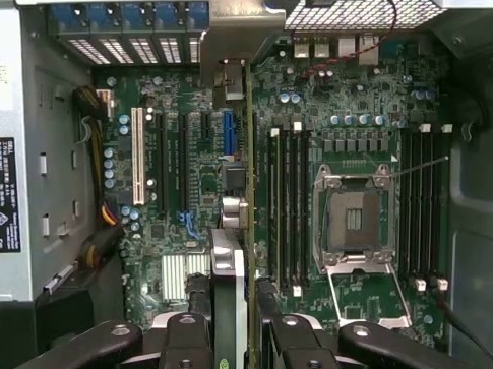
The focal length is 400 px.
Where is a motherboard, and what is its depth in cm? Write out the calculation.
Position in the image: (349, 143)
Endpoints: (105, 179), (445, 193)
Apparent span = √((445 − 105)² + (193 − 179)²) = 340 px
Physical span ≈ 31.7 cm
Distance = focal length × physical span / apparent span = 400 × 31.7 / 340 = 37.3 cm
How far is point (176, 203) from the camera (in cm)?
36.8
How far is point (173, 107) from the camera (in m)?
0.364
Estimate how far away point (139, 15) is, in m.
0.245
